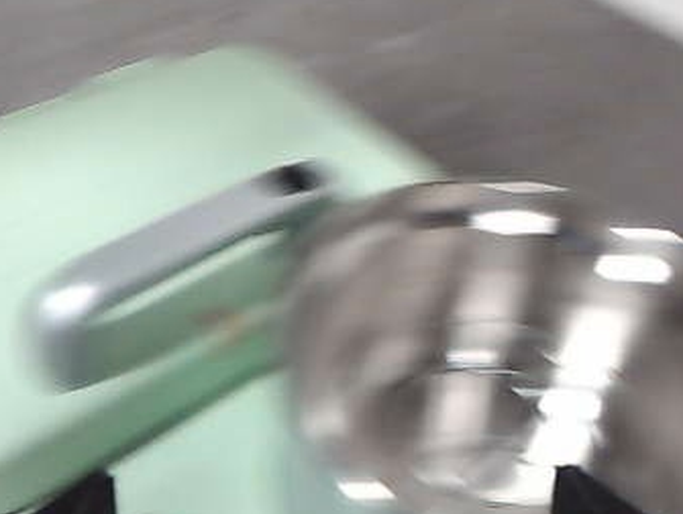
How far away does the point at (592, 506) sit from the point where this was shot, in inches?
4.2 inches
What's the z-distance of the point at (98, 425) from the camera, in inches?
12.8 inches
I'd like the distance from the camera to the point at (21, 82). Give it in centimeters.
59.7 centimeters
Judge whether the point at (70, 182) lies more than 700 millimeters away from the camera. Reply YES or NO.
NO
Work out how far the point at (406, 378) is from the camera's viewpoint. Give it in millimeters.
329 millimeters
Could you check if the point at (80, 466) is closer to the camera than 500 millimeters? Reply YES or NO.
YES
